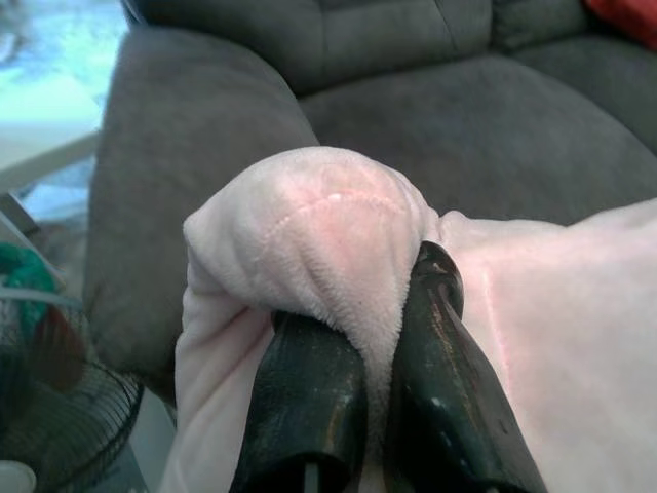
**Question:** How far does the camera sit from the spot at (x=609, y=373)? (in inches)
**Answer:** approximately 3.7 in

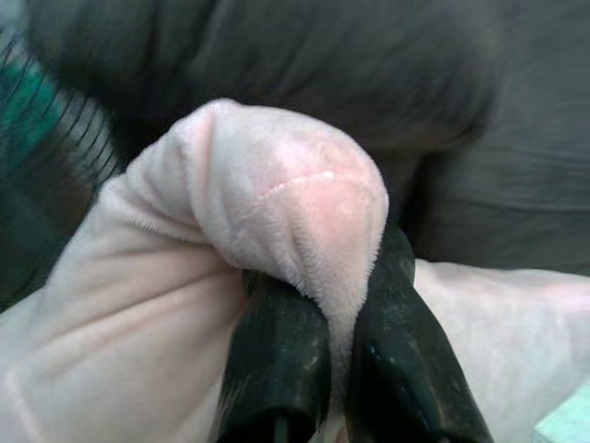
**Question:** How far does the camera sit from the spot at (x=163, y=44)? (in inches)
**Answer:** approximately 5.7 in

